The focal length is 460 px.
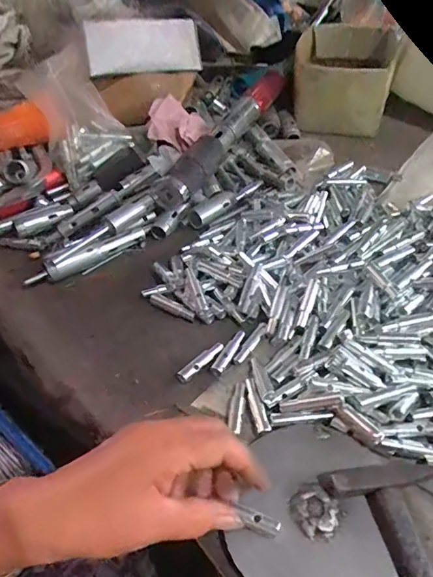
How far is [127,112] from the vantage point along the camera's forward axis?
61.1cm

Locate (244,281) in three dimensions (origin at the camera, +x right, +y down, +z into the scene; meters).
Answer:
(0.027, -0.007, 0.454)

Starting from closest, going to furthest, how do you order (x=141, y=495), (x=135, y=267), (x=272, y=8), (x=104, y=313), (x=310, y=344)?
(x=141, y=495)
(x=310, y=344)
(x=104, y=313)
(x=135, y=267)
(x=272, y=8)

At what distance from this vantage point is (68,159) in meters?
0.558

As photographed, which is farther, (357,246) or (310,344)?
(357,246)

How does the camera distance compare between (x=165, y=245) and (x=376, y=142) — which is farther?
(x=376, y=142)

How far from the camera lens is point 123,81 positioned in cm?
57.9

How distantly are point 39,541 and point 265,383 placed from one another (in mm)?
203

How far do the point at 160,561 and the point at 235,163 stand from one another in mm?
472

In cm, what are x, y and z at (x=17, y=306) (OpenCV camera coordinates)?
(-21.5, 1.9, 49.6)

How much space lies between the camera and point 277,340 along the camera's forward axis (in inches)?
16.81

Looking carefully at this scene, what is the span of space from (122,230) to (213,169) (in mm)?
136

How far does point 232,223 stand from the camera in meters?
0.540

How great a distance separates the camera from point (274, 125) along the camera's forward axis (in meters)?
0.677

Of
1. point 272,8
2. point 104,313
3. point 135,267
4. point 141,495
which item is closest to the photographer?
point 141,495

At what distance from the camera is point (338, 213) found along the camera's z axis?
0.558 metres

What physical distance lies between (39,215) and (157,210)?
137 millimetres

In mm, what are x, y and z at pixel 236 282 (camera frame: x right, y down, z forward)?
(20, -6, 462)

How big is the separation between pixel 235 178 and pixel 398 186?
0.210 meters

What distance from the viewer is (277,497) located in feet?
1.107

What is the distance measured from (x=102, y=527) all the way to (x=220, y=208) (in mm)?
369

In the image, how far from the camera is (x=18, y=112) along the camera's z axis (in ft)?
1.646

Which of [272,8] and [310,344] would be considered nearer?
[310,344]
